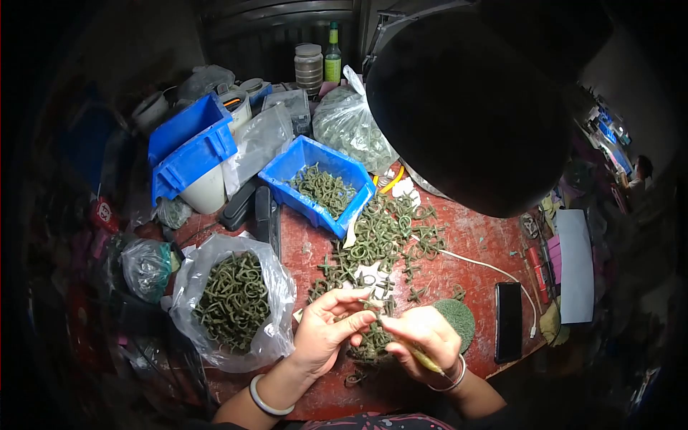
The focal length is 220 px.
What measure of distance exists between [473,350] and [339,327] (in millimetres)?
274

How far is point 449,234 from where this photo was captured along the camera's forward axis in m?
0.415

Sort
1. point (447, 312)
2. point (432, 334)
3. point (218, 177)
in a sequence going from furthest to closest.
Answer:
1. point (218, 177)
2. point (447, 312)
3. point (432, 334)

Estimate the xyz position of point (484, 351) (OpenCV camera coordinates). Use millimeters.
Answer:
(245, 238, 314)

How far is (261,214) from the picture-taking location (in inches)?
13.49

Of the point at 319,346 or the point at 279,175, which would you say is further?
the point at 279,175

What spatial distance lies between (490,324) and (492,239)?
184 millimetres

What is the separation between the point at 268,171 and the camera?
0.356m

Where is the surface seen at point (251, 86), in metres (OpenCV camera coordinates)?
(-0.307, -0.412, 0.506)

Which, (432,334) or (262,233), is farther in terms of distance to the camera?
(262,233)

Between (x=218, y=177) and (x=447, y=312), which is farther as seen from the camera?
(x=218, y=177)

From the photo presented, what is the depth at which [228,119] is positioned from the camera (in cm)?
24.2

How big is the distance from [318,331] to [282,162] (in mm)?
296

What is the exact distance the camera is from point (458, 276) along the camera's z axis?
14.91 inches

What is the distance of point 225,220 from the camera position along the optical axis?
0.368 metres

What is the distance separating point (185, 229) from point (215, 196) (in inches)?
4.17

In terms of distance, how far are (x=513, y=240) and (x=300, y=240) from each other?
476 millimetres

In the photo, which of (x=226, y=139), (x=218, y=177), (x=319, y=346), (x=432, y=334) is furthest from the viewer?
(x=218, y=177)

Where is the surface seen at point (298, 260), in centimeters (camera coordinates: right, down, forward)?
(-9.6, 6.1, 36.8)

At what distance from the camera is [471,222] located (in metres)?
0.434

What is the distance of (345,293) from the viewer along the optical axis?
26.3cm

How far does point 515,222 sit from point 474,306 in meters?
0.260

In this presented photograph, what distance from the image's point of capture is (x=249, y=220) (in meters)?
0.390
